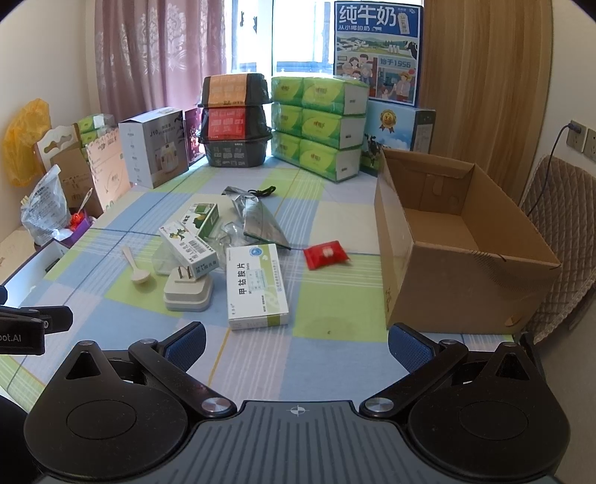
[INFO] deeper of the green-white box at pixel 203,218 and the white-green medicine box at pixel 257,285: the green-white box
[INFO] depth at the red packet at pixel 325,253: 42.2 centimeters
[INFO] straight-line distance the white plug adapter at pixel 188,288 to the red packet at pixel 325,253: 20.6 centimeters
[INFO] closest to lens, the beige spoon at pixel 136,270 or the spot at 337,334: the spot at 337,334
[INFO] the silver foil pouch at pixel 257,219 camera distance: 43.6 centimeters
